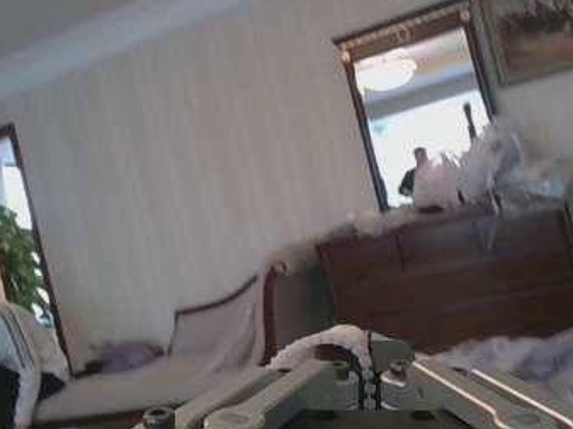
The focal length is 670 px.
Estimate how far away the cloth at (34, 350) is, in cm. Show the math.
Physical span: about 31.5 cm
Opposite edges: (4, 367), (56, 339)
Span in pixels = sqrt((56 - 4)^2 + (367 - 339)^2) = 59 px
Distance from the camera = focal length * physical span / span in pixels = 670 * 31.5 / 59 = 357.7 cm
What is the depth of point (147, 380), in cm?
344.2
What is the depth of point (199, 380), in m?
3.169
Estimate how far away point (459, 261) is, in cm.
297.5
